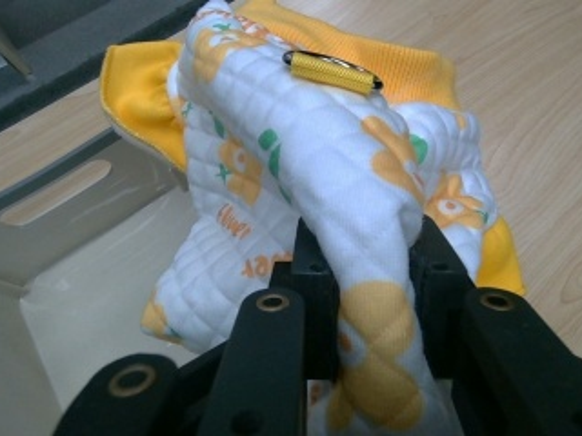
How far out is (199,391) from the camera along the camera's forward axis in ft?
0.22

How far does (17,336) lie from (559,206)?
1.466ft

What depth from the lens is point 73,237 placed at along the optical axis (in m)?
0.34

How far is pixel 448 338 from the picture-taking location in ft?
0.25

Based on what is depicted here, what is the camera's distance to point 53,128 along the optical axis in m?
0.42

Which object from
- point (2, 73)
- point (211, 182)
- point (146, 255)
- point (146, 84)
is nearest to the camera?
point (211, 182)

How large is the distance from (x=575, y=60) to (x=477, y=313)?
442 mm

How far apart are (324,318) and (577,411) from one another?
0.136 ft

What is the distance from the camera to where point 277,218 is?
107mm

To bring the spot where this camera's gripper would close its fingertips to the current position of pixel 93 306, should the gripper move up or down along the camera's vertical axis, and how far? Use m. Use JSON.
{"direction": "down", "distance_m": 0.064}

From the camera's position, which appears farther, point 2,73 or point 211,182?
point 2,73

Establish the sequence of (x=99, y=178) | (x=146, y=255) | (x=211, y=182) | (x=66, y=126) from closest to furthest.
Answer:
(x=211, y=182) → (x=99, y=178) → (x=146, y=255) → (x=66, y=126)

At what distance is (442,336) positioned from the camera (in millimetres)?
77

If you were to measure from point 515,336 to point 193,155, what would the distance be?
120 millimetres

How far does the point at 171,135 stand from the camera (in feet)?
0.57

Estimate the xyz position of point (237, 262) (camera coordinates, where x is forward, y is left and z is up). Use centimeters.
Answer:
(11.3, 1.5, -1.3)

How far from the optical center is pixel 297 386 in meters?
0.05

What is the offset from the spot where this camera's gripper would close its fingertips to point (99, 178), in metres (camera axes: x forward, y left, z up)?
(0.207, 0.168, 0.038)

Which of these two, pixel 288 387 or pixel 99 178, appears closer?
pixel 288 387

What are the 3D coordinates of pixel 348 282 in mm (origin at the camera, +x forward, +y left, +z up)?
(74, -11, -12)

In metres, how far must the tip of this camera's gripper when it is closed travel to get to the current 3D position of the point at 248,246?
0.03

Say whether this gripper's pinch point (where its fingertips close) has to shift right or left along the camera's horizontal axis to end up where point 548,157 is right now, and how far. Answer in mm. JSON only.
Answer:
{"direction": "right", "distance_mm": 214}

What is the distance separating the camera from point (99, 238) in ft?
1.17

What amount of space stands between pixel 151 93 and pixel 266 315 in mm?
140

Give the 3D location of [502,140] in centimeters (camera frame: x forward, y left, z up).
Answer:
(35.1, -19.7, 7.2)

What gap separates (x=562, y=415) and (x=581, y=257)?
12.76 inches

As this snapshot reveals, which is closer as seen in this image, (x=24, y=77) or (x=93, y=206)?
(x=93, y=206)
